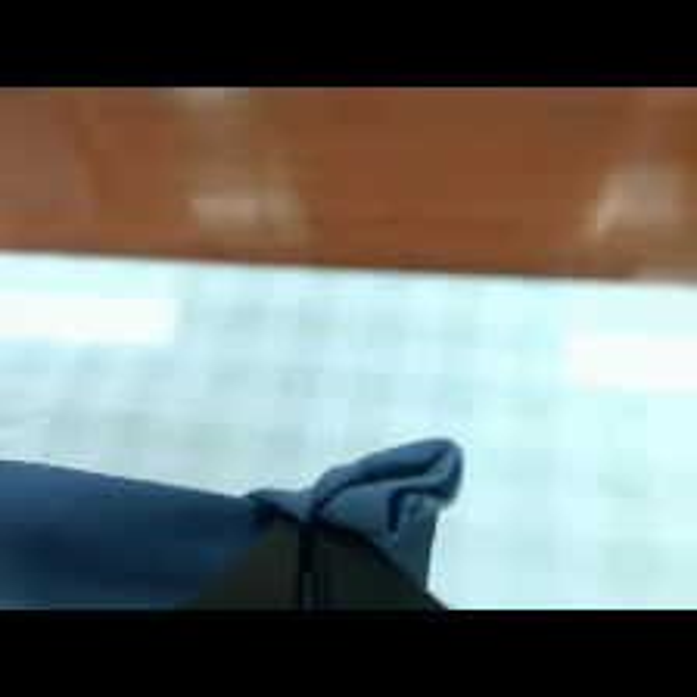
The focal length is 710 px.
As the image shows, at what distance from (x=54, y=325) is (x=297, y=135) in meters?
0.351

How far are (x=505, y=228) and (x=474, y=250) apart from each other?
0.039 meters

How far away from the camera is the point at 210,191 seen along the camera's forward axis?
2.608 feet

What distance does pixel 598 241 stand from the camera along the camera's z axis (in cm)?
74.5

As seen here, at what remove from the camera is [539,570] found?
593 millimetres

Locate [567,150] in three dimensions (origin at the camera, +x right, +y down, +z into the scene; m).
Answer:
(0.248, -0.222, 0.670)

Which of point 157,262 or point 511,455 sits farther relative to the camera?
point 157,262

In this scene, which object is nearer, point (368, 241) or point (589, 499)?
point (589, 499)

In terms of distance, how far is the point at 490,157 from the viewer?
69.1 cm

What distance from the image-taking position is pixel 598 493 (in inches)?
24.49

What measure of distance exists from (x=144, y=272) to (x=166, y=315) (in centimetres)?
7.6

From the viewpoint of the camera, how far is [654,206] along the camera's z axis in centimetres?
69.9

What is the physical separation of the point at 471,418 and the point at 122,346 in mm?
385

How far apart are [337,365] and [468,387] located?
13.3 cm

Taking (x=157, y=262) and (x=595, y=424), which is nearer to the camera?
(x=595, y=424)

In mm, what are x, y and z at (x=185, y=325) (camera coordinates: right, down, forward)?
(-131, -69, 795)

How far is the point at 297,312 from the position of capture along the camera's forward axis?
0.780m

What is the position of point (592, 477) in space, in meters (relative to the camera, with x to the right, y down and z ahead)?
(0.256, 0.080, 0.630)

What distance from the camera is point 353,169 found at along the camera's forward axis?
736mm

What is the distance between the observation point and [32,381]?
0.787 metres

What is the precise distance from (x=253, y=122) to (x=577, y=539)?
1.631 feet
